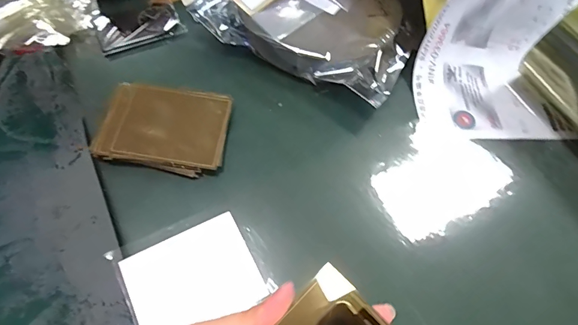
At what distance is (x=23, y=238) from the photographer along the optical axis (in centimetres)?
104.7

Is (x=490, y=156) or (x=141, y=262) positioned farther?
(x=490, y=156)

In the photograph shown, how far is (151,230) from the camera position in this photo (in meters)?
0.331

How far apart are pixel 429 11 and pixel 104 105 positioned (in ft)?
1.122

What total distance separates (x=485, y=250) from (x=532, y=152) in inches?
4.72

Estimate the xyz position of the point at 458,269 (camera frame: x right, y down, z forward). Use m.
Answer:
(0.158, 0.099, 0.353)

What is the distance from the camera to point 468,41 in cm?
42.2

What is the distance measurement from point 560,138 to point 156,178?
412 millimetres

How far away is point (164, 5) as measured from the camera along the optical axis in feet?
1.462

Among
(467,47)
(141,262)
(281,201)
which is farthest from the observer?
(467,47)

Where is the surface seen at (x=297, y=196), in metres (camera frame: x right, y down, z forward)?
(0.008, 0.033, 0.365)

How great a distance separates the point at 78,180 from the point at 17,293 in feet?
1.099

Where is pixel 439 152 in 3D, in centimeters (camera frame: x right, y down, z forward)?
(15.6, -1.1, 39.3)

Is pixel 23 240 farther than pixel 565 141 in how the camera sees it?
Yes

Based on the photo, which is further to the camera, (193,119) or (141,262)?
(193,119)

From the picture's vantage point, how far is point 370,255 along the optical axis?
1.199 ft

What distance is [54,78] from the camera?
4.107ft

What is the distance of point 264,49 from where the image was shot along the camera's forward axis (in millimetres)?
407

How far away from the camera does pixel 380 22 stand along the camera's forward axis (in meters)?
0.403

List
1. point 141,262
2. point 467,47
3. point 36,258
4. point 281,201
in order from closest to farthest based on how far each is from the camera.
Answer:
1. point 141,262
2. point 281,201
3. point 467,47
4. point 36,258

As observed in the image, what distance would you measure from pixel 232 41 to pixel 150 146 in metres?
0.144

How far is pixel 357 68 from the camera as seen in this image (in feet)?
1.275

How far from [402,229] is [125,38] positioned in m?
0.356
